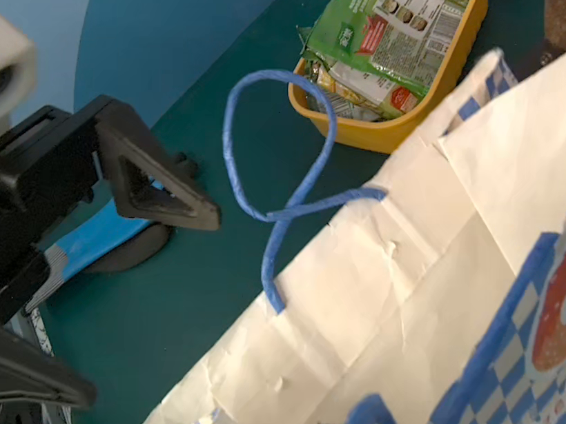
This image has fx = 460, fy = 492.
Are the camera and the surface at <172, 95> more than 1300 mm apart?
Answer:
No.
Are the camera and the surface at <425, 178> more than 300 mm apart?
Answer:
No.
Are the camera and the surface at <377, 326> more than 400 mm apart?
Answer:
No.
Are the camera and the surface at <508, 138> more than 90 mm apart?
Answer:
Yes.
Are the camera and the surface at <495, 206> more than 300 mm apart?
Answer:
No.
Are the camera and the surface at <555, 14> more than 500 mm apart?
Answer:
No.
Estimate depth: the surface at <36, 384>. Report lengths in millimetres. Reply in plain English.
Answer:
Close to 180 mm.
